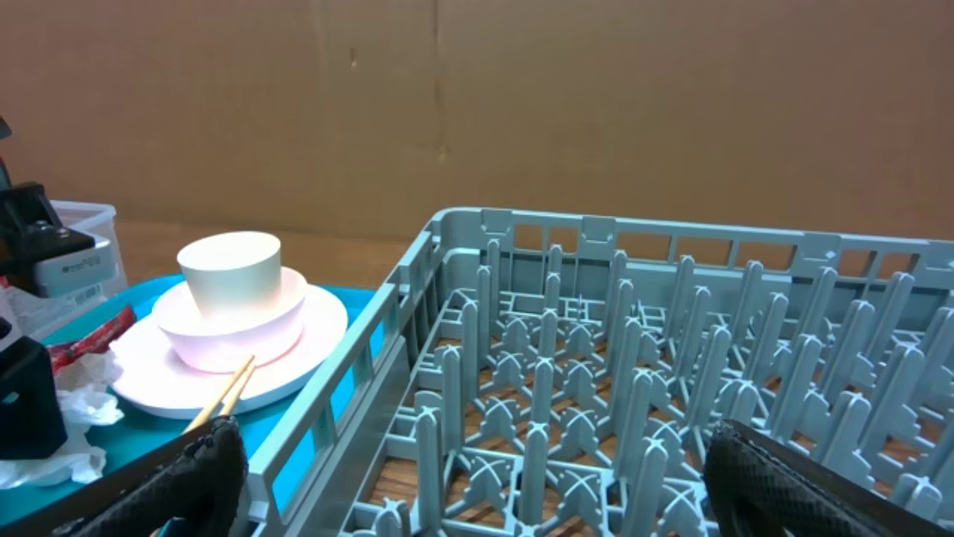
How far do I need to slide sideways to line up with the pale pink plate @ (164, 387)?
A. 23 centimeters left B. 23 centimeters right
A
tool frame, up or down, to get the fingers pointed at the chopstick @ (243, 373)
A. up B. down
B
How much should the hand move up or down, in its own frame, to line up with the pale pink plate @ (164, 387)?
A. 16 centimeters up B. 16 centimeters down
B
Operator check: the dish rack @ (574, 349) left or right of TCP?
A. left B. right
B
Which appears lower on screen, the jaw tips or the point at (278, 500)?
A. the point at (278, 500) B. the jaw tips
A
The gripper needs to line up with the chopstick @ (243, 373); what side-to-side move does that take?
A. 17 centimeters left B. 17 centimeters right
A
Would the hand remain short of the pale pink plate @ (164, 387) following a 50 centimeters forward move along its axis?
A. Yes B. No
B
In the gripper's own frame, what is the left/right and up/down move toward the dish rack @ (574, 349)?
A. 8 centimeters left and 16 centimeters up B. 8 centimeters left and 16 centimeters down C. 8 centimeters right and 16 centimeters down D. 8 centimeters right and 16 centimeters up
C
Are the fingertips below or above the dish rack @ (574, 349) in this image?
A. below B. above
A
